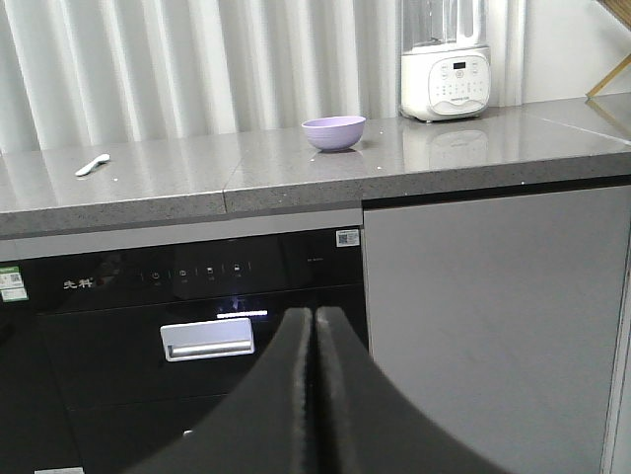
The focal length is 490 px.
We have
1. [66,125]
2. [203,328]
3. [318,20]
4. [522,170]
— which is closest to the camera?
[522,170]

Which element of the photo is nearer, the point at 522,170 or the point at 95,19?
the point at 522,170

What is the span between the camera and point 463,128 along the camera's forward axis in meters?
1.126

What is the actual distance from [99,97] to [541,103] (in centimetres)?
124.2

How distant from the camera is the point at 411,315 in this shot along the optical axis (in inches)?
35.91

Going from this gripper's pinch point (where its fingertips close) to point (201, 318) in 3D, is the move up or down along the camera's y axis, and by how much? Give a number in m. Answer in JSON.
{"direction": "down", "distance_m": 0.148}

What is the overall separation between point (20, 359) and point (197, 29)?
36.15 inches

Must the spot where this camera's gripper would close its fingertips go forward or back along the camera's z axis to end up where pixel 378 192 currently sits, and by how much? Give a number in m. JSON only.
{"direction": "forward", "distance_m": 0.692}

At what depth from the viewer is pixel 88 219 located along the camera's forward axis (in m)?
0.818

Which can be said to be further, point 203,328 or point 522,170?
point 203,328

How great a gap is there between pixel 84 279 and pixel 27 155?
2.216ft

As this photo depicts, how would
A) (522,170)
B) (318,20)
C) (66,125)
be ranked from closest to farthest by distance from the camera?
(522,170) < (318,20) < (66,125)

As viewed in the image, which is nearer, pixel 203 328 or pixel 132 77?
pixel 203 328

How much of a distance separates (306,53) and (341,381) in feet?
4.469

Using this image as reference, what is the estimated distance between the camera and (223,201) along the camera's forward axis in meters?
0.812

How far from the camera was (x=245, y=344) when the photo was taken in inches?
36.50

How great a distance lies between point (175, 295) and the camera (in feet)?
2.916

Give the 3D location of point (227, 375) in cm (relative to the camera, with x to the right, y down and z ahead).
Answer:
(-17.0, 29.7, 95.0)

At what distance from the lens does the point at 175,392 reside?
959mm

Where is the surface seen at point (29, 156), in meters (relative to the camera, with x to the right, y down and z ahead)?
(-0.770, -0.176, 1.331)

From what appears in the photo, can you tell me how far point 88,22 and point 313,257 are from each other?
38.30 inches

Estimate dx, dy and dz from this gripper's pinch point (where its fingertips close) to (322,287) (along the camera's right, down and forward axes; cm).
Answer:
(1.3, 9.0, 77.0)

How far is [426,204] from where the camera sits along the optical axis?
83.5cm

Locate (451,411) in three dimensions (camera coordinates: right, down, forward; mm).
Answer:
(271, 379, 991)

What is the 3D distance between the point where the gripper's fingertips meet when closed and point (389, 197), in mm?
710

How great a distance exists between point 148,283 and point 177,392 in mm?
237

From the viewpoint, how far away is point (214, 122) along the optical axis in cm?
143.8
